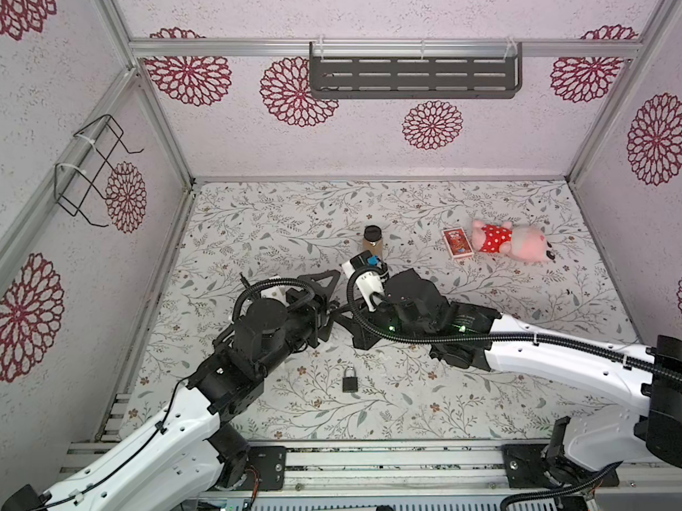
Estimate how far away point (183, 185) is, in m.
1.254
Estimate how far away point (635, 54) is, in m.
0.953
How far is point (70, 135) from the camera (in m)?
0.782
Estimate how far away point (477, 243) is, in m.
1.026
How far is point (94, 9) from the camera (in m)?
0.856
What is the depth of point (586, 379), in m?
0.469
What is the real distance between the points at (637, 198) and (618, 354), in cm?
70.2
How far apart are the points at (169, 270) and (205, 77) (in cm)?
49.8
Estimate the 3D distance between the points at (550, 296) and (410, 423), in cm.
45.7
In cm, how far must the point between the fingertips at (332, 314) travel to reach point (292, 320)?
9.8
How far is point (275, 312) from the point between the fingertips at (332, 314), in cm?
17.5
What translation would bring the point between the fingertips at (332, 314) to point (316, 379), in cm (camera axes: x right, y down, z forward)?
-4.4, 16.9, 13.0
